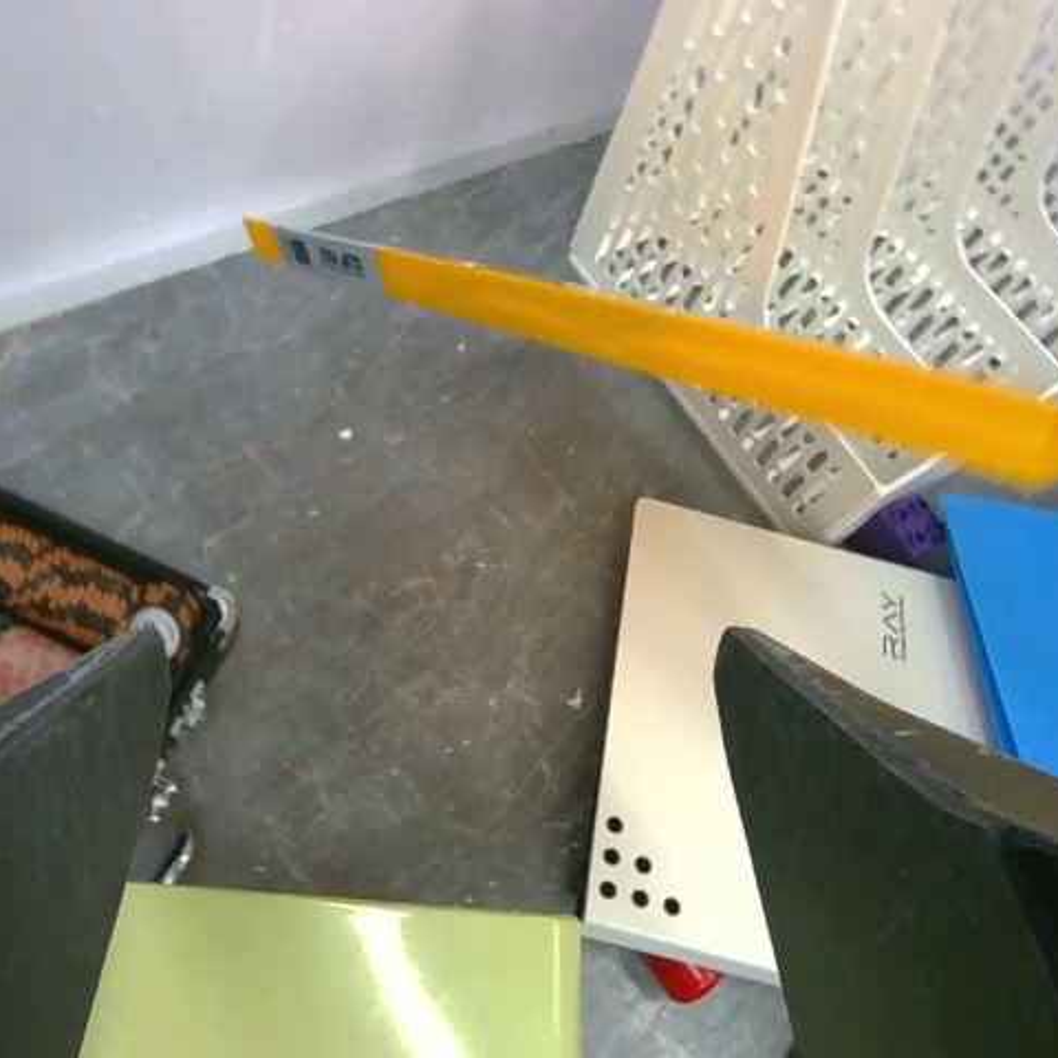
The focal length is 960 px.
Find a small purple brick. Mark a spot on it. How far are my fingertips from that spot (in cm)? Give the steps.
Where the fingertips would meet: pixel (438, 651), depth ≈ 14.9 cm
Small purple brick: pixel (900, 534), depth ≈ 54.6 cm
Ahead = object depth − fingertip depth = 54.6 − 14.9 = 39.7 cm
Right of the fingertips ≈ 26.0 cm
Down from the fingertips ≈ -1.7 cm
Straight-line distance = √(ahead² + right² + down²) = √(39.7² + 26.0² + (-1.7)²) = 47.5 cm
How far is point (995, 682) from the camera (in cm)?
49.2
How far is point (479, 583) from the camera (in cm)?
53.8
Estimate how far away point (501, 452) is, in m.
0.575
